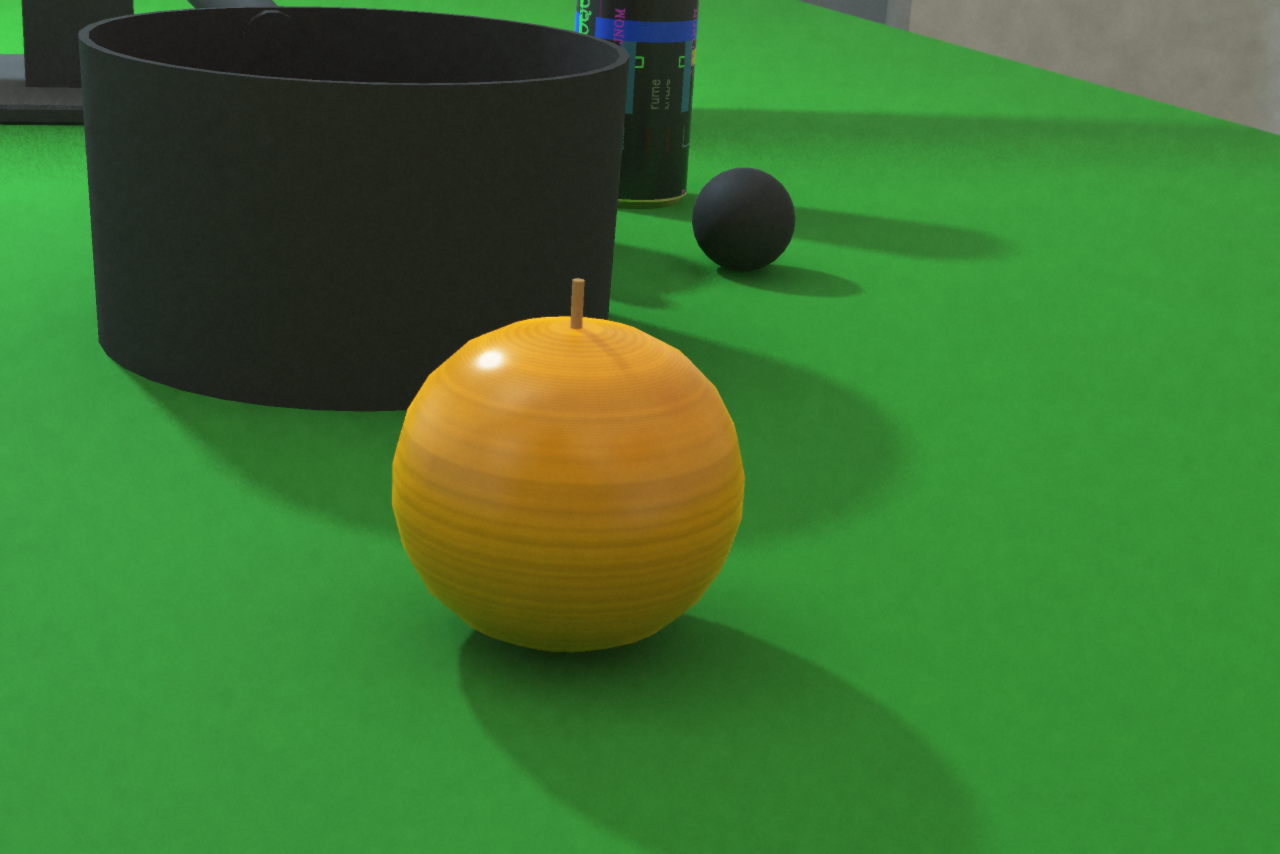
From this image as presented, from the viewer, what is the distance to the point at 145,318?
1.811 feet

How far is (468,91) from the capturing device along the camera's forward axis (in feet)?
1.704

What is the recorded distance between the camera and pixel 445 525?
37.3 centimetres

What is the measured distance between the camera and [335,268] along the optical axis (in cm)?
52.7

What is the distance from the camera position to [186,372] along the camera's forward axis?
548 millimetres

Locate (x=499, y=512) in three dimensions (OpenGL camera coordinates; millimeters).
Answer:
(-27, -17, -365)

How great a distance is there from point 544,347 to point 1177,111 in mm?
898

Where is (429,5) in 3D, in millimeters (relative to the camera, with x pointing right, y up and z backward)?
(-167, 334, -1481)

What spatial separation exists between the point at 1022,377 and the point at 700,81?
61.2cm

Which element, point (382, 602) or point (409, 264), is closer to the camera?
point (382, 602)

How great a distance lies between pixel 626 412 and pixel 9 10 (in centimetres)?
107.9

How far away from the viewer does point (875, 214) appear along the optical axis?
83.9 cm

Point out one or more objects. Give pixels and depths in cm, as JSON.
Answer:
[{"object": "ball", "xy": [743, 219], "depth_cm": 70.2}]

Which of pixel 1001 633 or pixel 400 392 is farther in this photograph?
pixel 400 392

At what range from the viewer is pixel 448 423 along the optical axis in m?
0.374

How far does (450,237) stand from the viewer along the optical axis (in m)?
0.532

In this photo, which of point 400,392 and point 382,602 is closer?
point 382,602

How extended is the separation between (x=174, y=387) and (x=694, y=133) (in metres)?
0.505
